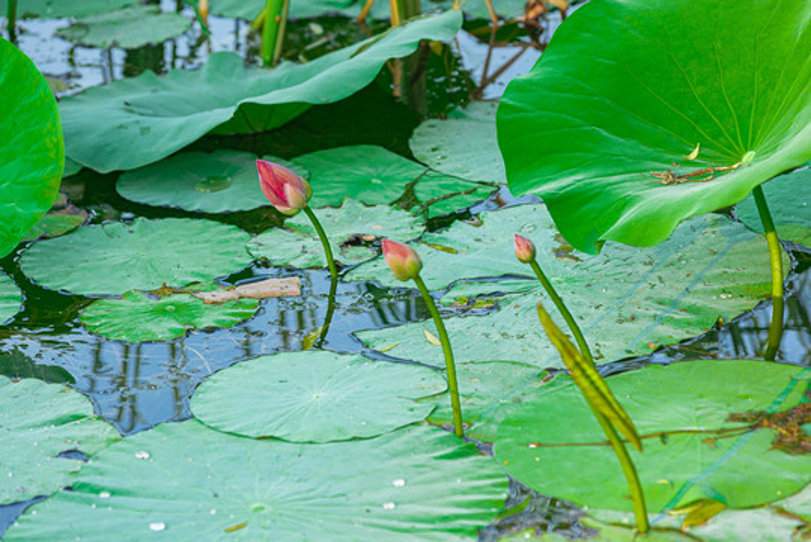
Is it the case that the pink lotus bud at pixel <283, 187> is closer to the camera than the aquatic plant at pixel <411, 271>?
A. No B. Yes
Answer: A. No
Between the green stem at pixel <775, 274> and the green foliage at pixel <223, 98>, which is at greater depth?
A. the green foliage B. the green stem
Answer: A. the green foliage
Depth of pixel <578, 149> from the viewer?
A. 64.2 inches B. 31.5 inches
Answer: A. 64.2 inches
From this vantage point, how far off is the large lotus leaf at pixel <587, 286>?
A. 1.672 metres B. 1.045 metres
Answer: A. 1.672 metres
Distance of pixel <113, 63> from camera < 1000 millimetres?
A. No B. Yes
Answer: A. No
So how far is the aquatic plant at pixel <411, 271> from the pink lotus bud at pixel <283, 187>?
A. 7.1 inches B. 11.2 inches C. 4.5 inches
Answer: B. 11.2 inches
